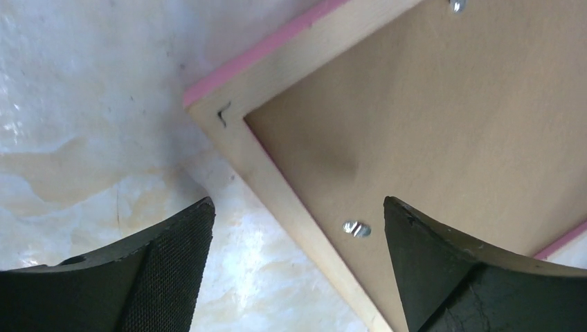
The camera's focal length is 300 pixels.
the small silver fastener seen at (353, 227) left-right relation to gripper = Right.
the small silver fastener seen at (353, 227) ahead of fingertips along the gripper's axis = 1.4 centimetres.
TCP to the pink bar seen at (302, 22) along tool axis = 4.3 centimetres.
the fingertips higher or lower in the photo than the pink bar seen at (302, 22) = Lower.
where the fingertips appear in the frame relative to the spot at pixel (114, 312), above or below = Above.
